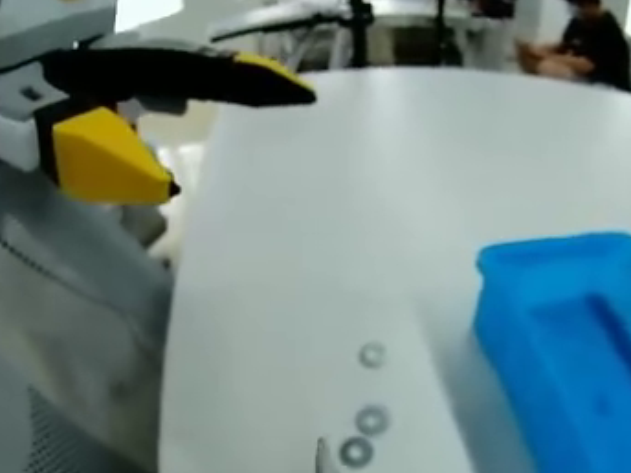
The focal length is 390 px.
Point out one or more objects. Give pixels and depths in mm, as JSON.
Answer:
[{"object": "blue container", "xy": [615, 393], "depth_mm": 157}]

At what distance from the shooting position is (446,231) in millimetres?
280

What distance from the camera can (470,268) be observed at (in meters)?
0.247

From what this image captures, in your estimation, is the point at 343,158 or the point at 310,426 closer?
the point at 310,426

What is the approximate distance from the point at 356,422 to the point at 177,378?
105 mm

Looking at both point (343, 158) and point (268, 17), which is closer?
point (343, 158)

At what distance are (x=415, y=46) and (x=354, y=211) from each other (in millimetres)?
2424

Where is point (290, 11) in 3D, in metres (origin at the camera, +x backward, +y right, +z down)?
(-0.728, -0.062, -0.485)

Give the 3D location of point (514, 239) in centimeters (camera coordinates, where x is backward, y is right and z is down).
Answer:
(-26.9, 15.1, -0.3)

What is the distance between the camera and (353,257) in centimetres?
26.6

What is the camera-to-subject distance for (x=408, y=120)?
1.504ft

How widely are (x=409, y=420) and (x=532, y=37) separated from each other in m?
4.450

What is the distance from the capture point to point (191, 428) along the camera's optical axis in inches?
6.92

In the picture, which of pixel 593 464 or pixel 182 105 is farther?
pixel 182 105

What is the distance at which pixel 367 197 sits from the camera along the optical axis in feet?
1.063

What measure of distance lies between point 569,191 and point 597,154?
142 mm

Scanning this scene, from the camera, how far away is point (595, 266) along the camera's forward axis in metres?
0.195

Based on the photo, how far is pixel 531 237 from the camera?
0.270 meters
